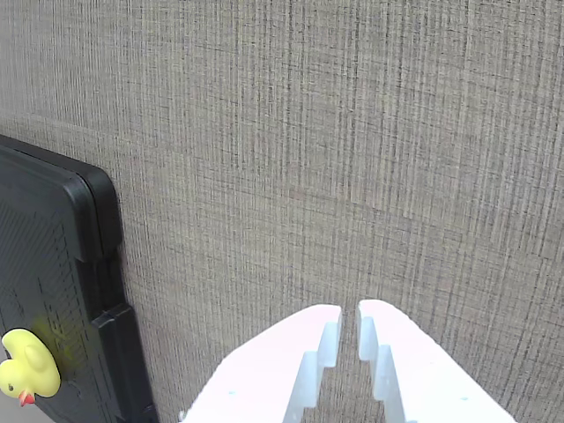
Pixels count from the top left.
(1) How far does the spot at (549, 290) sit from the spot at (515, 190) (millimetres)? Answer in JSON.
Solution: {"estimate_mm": 28}
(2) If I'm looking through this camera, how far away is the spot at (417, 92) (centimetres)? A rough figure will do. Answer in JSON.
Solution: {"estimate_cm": 10}
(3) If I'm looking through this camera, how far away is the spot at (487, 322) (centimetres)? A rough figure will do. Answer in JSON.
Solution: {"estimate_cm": 12}
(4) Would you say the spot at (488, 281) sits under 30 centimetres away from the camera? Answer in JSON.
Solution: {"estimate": true}
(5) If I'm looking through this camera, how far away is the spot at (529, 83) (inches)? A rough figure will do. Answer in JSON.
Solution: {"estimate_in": 4}
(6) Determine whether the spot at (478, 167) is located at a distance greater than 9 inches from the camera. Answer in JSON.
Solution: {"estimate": false}
